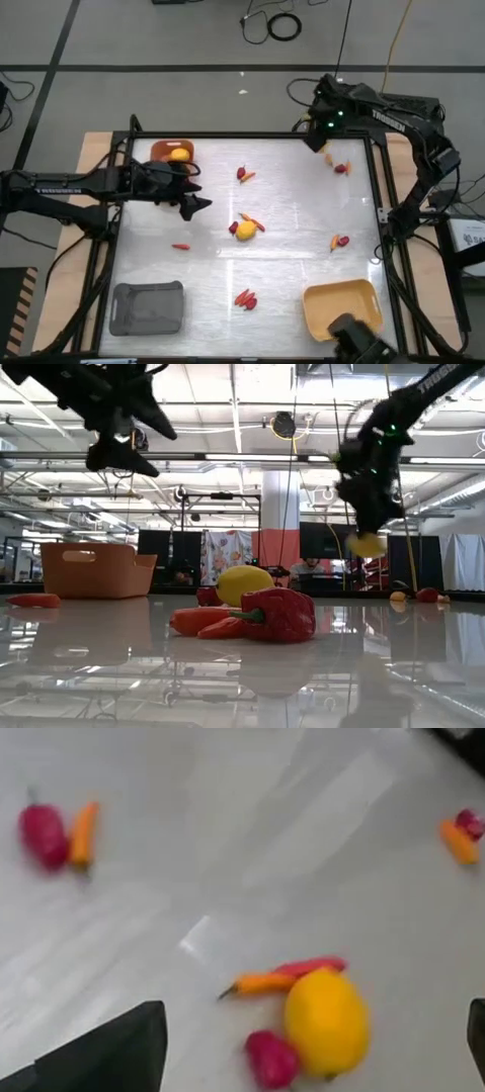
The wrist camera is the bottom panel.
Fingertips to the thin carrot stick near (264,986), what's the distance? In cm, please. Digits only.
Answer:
20.7
